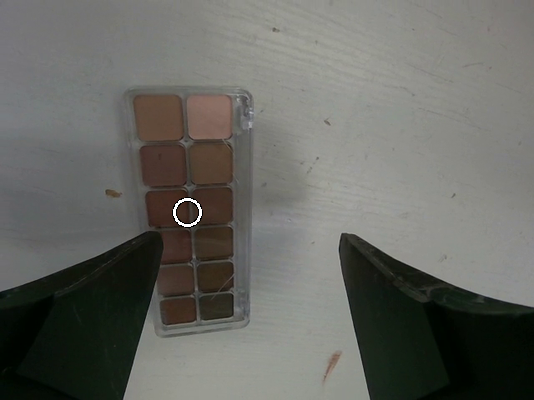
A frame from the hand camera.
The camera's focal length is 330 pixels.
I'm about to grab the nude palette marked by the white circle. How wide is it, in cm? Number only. 5.5
